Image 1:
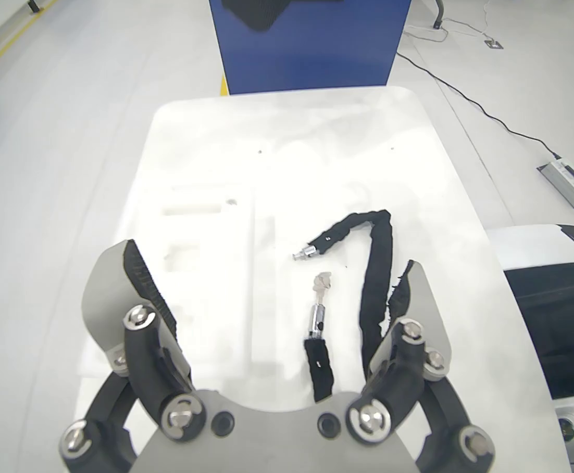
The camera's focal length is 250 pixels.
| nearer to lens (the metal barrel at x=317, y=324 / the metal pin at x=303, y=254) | The metal barrel |
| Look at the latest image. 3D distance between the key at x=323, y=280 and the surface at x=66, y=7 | 4415mm |
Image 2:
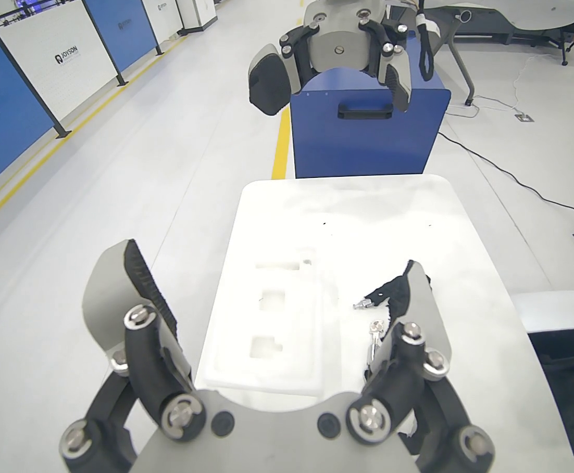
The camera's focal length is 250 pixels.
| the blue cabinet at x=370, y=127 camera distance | 708mm |
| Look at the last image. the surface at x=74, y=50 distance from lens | 2778mm |
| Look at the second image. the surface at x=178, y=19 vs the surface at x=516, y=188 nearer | The surface at x=516, y=188 |
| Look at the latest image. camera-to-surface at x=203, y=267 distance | 1331mm |
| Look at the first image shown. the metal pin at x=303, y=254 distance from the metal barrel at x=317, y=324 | 106mm |
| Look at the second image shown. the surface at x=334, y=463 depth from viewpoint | 49mm |
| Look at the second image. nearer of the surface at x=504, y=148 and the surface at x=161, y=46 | The surface at x=504, y=148 |
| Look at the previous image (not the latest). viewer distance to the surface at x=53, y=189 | 1243mm |
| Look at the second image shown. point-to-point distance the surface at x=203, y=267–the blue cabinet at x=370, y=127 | 1036mm |
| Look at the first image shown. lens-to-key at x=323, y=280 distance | 357mm |
